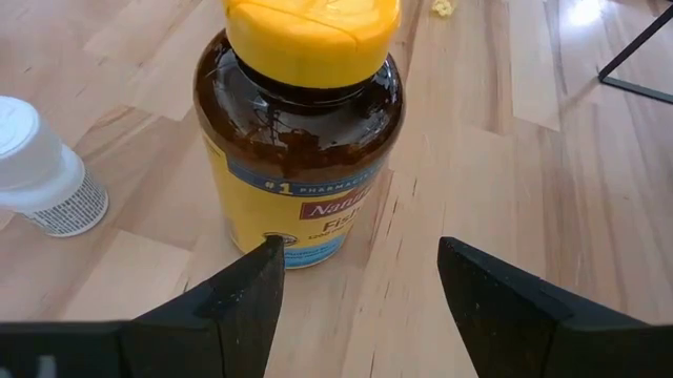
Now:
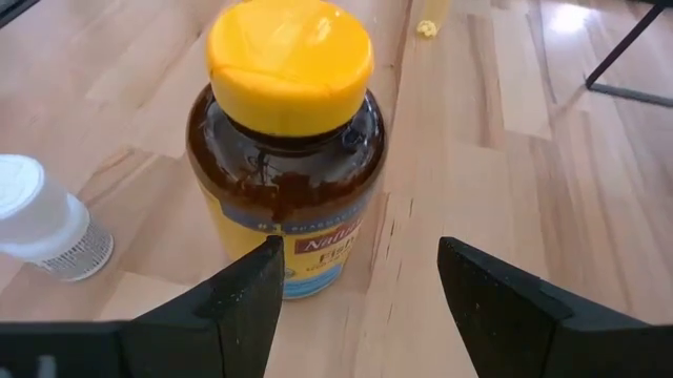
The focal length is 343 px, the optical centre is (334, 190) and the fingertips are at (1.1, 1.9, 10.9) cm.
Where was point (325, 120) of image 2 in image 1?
[346, 72]
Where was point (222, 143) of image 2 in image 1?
[232, 94]
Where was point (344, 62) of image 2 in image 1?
[370, 11]
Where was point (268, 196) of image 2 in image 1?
[276, 156]
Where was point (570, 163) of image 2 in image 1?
[576, 155]
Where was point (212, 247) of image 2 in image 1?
[212, 210]
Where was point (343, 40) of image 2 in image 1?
out of view
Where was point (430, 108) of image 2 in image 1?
[440, 89]
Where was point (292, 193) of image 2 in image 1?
[301, 153]
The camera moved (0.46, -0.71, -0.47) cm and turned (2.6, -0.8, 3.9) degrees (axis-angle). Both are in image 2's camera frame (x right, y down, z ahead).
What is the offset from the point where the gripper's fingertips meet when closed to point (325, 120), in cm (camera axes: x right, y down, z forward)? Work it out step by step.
In image 1: (346, 72)
Lens distortion: small
With the camera's turn undone = (346, 72) rotated by (-2.6, 0.8, -3.9) degrees = (343, 88)
Shift in y = 88 - 120 = -32 px
Pixels from centre = 88 - 190 = -102 px
Depth = (focal length × move down - pixels from centre × move ahead) / shift = (343 × (-0.71) - (-102) × (-0.47)) / (-32) = (-243.53 - 47.94) / (-32) = -291.47 / (-32) = 9.1 cm
Right of the camera = (x - centre x) × depth / focal length = (325 - 334) × 9.1 / 343 = -0.2 cm
Down from the camera = (y - centre y) × depth / focal length = (120 - 190) × 9.1 / 343 = -1.9 cm
Offset = (right, down, depth) - fingertips = (-0.2, -1.9, 9.1) - (1.1, 1.9, 10.9) = (-1.3, -3.8, -1.8) cm
Between the fingers? no
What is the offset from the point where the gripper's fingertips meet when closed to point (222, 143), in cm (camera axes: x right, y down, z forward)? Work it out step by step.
In image 1: (232, 94)
Lens distortion: small
With the camera's turn undone = (232, 94) rotated by (-2.6, 0.8, -3.9) degrees = (233, 118)
Shift in y = 118 - 143 = -25 px
Pixels from centre = 118 - 190 = -72 px
Depth = (focal length × move down - pixels from centre × move ahead) / shift = (343 × (-0.71) - (-72) × (-0.47)) / (-25) = (-243.53 - 33.84) / (-25) = -277.37 / (-25) = 11.1 cm
Right of the camera = (x - centre x) × depth / focal length = (222 - 334) × 11.1 / 343 = -3.6 cm
Down from the camera = (y - centre y) × depth / focal length = (143 - 190) × 11.1 / 343 = -1.5 cm
Offset = (right, down, depth) - fingertips = (-3.6, -1.5, 11.1) - (1.1, 1.9, 10.9) = (-4.7, -3.4, 0.2) cm
Between the fingers? no
